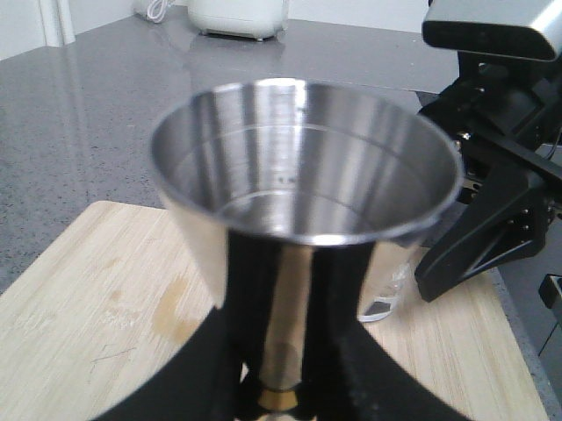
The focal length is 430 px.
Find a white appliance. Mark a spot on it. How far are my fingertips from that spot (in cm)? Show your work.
Where the fingertips would meet: at (280, 315), depth ≈ 11.6 cm
White appliance: at (237, 13), depth ≈ 89.2 cm
Ahead = object depth − fingertip depth = 89.2 − 11.6 = 77.6 cm
Right of the fingertips ≈ -9.0 cm
Down from the fingertips ≈ -40.1 cm
Distance = √(ahead² + right² + down²) = √(77.6² + (-9.0)² + (-40.1)²) = 87.8 cm
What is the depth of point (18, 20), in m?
0.671
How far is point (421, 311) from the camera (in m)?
0.252
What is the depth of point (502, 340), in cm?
23.8
